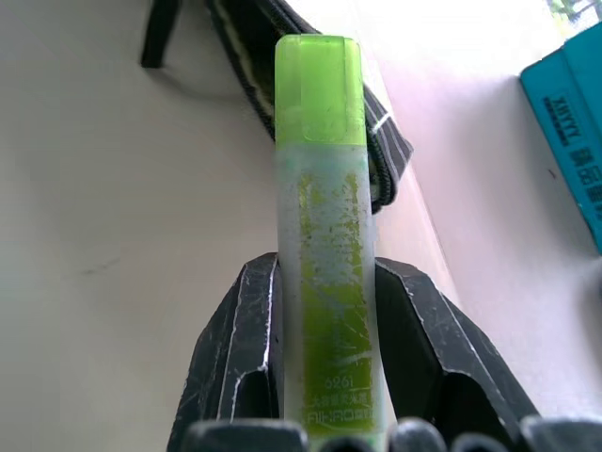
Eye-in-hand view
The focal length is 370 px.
The camera sees the point at (282,203) at a depth of 9.1 cm.
The Euclidean distance from the point at (286,301) to the point at (448,429) measures 4.0 cm.
The image puts the point at (276,284) at a depth of 8.0 cm.
The point at (448,429) has a depth from the camera of 6.1 cm.
